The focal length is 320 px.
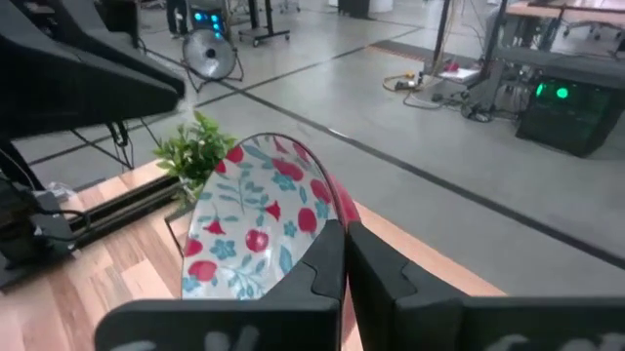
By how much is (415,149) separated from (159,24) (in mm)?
4156

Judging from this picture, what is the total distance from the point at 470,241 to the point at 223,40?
3199 mm

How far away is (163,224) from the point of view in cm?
59.2

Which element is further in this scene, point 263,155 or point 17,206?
point 17,206

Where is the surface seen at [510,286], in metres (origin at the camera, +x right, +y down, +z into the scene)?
(0.915, 0.506, 1.459)

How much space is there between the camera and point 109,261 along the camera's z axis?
52.6cm

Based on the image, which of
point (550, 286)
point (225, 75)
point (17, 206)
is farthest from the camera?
point (225, 75)

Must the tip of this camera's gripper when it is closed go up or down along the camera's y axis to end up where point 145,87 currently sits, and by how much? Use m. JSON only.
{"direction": "up", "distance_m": 0.058}

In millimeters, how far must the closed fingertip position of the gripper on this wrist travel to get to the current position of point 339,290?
47

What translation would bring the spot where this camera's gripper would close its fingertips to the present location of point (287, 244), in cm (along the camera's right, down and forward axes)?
(-2.4, 1.6, 5.6)

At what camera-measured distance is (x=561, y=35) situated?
2.466m

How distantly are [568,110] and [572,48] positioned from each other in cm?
61.5

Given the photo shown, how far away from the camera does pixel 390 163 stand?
2.283 meters

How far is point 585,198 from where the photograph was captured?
6.320 feet

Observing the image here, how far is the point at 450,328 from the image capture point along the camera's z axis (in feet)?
0.132

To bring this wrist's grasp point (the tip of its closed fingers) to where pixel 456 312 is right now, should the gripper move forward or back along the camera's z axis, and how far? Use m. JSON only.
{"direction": "back", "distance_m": 0.070}

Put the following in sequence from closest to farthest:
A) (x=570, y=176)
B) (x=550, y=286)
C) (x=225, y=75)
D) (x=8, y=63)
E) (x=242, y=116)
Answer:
(x=8, y=63) → (x=550, y=286) → (x=570, y=176) → (x=242, y=116) → (x=225, y=75)

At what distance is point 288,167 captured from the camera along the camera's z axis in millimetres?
170

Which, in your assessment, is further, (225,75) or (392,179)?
(225,75)

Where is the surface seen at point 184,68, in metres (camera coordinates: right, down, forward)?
(-1.525, -1.282, 3.708)

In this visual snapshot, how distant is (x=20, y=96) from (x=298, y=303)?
0.528 ft

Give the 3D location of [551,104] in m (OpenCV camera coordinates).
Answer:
(1.729, -0.529, 2.279)

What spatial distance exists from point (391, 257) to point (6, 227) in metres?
0.618

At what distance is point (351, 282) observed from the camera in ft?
0.302

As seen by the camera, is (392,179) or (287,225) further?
(392,179)

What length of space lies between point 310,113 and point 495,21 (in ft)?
5.794

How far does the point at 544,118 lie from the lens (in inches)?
92.13
